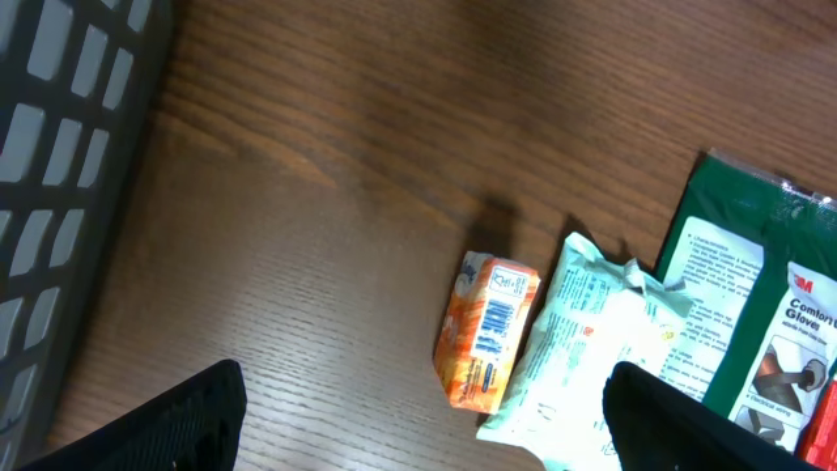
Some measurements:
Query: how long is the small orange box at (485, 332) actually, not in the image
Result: Best guess, 7.5 cm.
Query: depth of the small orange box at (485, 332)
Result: Depth: 20.3 cm.
